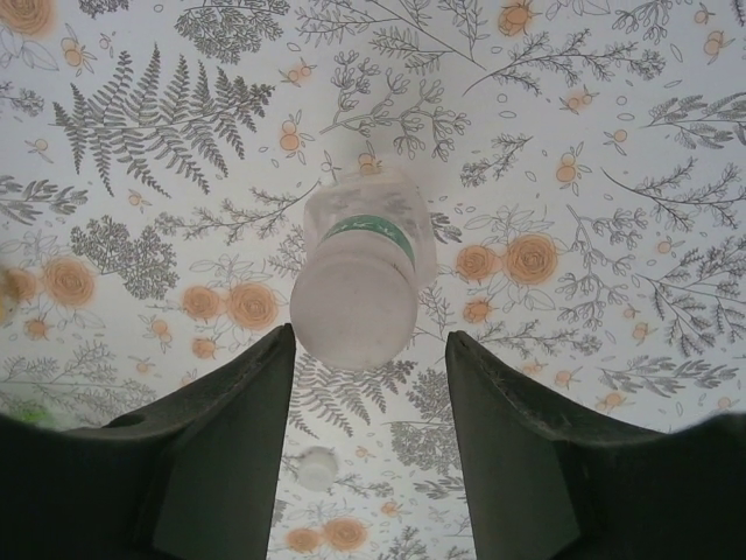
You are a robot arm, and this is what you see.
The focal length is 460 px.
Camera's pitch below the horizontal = 72 degrees
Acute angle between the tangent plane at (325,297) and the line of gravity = 77 degrees
